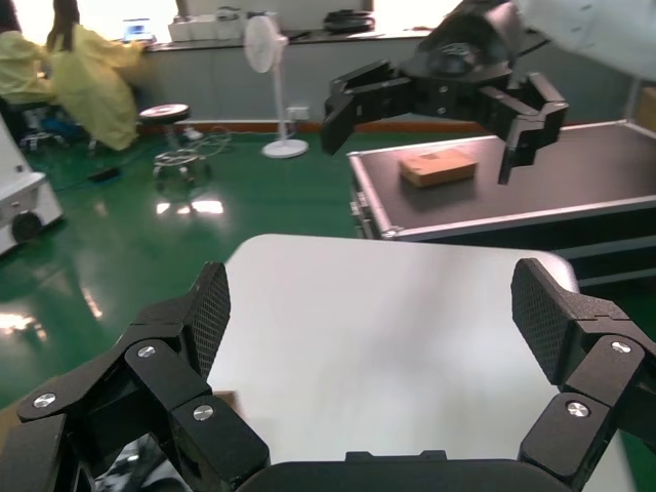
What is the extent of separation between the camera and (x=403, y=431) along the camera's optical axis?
0.498 metres

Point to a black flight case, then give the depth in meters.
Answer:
[563, 185], 1.559 meters

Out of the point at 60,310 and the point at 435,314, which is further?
the point at 60,310

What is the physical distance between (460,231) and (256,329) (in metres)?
0.886

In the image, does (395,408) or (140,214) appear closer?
(395,408)

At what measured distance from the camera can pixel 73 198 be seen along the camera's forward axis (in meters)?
2.888

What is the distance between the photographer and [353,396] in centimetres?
54.4

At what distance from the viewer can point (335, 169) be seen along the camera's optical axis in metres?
3.274

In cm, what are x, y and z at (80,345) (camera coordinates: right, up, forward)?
(-99.9, -40.5, 181.5)

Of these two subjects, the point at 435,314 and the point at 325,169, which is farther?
the point at 325,169

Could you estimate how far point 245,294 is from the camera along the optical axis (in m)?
0.717

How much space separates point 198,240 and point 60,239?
75.0 centimetres

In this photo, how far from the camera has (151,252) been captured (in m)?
2.379

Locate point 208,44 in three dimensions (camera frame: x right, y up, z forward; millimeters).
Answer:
(-967, 1634, 3650)

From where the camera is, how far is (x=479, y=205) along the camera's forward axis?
1.459m

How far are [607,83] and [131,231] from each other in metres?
3.359

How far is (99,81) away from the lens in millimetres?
3389

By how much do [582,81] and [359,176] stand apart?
2449mm
